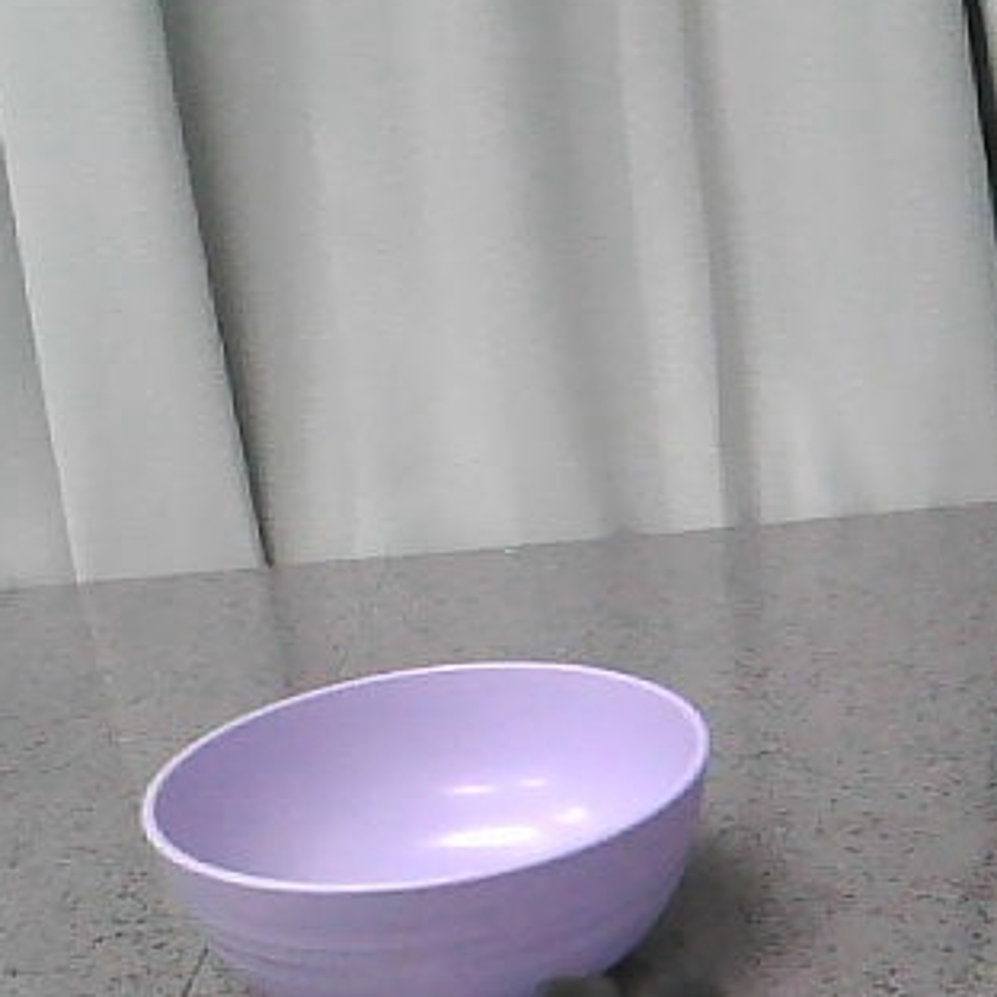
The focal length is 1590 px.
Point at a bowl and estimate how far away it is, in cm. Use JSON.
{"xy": [410, 845], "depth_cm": 42.8}
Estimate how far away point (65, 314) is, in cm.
74.9
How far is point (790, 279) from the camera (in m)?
0.771
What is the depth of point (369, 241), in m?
0.764
